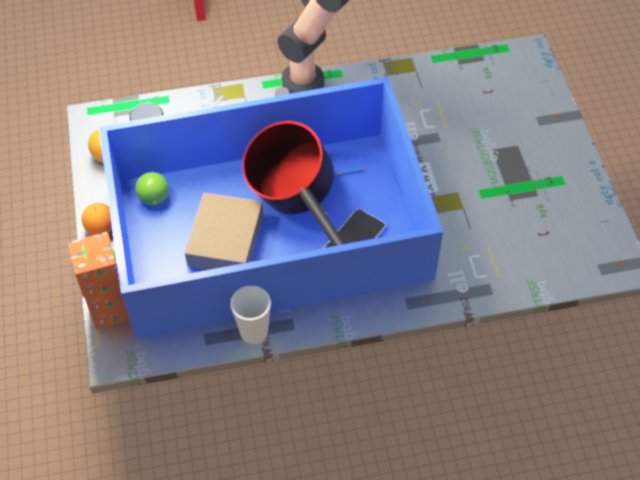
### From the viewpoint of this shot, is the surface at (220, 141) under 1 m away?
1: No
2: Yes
1

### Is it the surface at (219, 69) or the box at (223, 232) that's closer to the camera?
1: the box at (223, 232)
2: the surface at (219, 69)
1

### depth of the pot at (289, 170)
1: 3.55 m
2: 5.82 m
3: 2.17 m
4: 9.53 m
3

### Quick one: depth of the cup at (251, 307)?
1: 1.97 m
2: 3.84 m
1

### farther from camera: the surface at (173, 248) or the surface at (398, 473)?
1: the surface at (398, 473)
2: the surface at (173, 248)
1

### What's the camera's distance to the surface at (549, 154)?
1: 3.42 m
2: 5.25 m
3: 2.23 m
3

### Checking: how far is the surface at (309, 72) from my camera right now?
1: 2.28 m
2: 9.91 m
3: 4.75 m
1

